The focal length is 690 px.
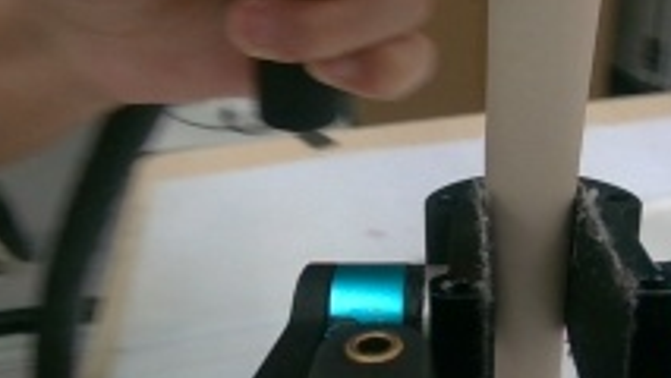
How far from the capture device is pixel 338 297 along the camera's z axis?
0.275 feet

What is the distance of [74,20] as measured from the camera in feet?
0.658

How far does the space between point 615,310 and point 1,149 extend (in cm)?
21.5

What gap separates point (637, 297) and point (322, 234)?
0.374 m

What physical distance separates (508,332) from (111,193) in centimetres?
19.8

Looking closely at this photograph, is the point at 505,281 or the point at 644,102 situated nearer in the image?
the point at 505,281

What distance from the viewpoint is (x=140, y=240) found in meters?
0.459

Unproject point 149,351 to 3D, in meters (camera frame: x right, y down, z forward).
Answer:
(-0.090, 0.081, 0.357)

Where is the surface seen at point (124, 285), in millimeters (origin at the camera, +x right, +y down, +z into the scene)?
(-117, 55, 413)

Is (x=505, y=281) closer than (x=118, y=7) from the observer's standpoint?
Yes

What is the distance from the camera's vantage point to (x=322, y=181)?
515 mm

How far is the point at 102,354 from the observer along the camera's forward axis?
358 mm

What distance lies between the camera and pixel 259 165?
0.547 m

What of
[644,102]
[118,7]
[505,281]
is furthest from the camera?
[644,102]

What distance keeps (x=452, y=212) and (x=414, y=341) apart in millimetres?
31

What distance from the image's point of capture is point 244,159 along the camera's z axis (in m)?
0.562

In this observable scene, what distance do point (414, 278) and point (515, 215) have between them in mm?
20

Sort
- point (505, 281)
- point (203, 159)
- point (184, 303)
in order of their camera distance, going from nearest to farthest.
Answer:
point (505, 281), point (184, 303), point (203, 159)

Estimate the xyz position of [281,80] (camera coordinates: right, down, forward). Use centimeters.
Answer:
(-1.3, -2.8, 18.2)

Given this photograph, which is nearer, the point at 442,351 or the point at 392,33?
the point at 442,351

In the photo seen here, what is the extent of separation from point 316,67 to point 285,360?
105 mm

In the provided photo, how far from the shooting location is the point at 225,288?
399mm

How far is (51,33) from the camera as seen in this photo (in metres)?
0.207
